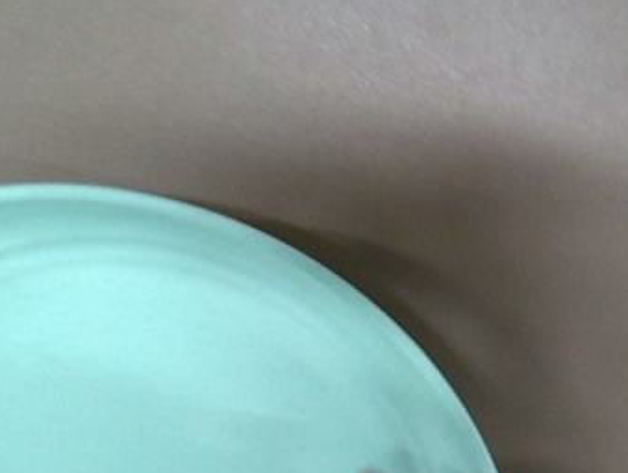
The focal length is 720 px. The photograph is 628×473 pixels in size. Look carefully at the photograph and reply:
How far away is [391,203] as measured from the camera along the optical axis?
0.561 feet

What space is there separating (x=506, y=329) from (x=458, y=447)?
3.4 centimetres

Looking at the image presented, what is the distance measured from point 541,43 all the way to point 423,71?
0.027 metres

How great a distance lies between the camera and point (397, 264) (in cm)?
17.3

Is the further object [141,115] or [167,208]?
[141,115]

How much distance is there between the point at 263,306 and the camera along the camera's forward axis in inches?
6.58

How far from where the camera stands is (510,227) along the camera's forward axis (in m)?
0.168

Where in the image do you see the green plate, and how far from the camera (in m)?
(39,375), 0.185 m

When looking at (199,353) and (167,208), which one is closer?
(167,208)

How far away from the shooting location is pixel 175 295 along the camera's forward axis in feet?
0.567

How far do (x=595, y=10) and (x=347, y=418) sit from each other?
0.357 feet

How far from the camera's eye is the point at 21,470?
191mm

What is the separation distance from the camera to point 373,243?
0.173 meters

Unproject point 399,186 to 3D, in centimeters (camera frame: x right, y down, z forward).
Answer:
(2.0, -1.2, 17.0)

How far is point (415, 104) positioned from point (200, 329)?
0.072 m

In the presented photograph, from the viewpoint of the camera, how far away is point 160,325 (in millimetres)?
177

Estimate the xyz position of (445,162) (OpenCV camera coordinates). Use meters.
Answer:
(0.031, -0.017, 0.167)
